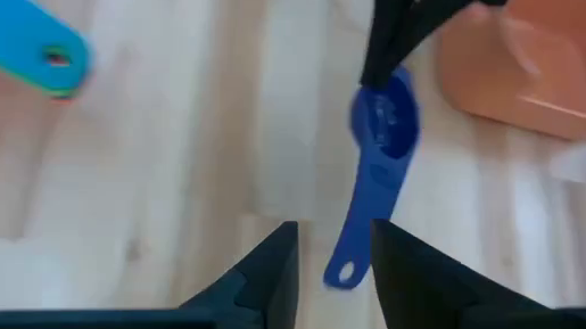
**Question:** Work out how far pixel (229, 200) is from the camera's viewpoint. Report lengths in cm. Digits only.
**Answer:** 23.0

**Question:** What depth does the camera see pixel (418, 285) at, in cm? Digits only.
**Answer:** 7.1

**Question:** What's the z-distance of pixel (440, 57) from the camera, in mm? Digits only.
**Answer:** 317

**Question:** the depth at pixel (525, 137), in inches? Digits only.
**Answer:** 13.5

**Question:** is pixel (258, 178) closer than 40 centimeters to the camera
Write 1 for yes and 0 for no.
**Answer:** 1

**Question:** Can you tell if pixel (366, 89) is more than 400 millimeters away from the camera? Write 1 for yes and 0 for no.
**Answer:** 0

